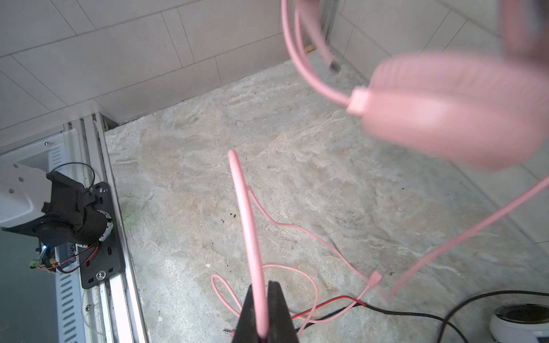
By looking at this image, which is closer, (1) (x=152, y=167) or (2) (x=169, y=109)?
(1) (x=152, y=167)

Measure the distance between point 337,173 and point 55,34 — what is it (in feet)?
2.095

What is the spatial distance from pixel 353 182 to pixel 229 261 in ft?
1.027

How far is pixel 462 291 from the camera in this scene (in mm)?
351

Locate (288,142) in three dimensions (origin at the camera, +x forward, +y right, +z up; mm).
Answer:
(484, 59, 97)

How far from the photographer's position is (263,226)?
401 millimetres

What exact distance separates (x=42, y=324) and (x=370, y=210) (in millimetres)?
642

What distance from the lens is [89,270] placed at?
359mm

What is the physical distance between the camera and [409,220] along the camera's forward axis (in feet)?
1.324

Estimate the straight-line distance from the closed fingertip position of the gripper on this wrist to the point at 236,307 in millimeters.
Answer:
298

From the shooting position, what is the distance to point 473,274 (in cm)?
36.3

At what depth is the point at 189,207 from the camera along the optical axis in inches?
16.49

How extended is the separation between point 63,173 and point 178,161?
0.261 metres

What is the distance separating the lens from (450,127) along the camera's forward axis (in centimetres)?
10.5

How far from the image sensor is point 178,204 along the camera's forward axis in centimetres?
42.1

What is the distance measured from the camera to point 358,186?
0.435 meters

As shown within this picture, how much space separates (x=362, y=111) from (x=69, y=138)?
663 mm

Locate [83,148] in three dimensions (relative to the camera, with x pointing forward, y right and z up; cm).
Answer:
(47.9, -44.8, 8.6)

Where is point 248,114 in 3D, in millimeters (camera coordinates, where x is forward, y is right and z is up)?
(522, -44, 177)

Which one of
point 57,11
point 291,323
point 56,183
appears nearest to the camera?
point 291,323

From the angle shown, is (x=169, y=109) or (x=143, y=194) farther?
(x=169, y=109)

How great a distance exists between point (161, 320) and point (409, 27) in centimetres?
77.2

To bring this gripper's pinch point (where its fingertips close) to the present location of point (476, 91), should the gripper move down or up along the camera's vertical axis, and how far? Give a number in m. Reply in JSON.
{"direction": "up", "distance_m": 0.094}

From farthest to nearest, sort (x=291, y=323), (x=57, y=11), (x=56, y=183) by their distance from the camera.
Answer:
(x=57, y=11) → (x=56, y=183) → (x=291, y=323)

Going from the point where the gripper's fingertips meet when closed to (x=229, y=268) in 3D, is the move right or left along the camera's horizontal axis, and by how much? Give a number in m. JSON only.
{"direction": "left", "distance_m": 0.066}

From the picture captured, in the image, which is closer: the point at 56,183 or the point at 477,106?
the point at 477,106

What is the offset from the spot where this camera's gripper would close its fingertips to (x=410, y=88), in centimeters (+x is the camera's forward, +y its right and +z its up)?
(1.9, 8.7, 10.3)
